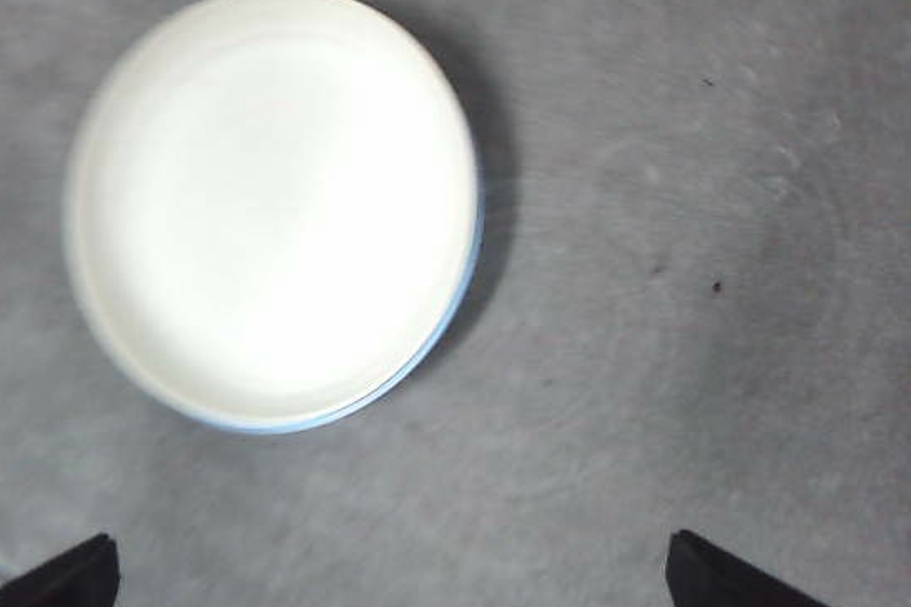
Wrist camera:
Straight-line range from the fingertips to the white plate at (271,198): 0.286 m.
